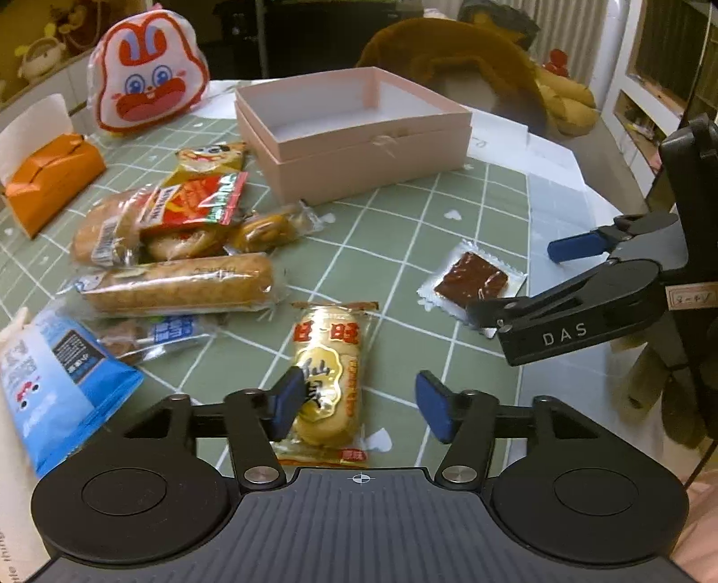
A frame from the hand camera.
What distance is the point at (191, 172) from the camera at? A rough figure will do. roughly 272 mm
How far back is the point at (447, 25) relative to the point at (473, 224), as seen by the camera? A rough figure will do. roughly 330 mm
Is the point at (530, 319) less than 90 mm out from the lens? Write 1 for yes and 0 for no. 0
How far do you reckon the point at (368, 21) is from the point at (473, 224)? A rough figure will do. roughly 1981 mm
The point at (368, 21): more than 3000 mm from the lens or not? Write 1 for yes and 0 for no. 0
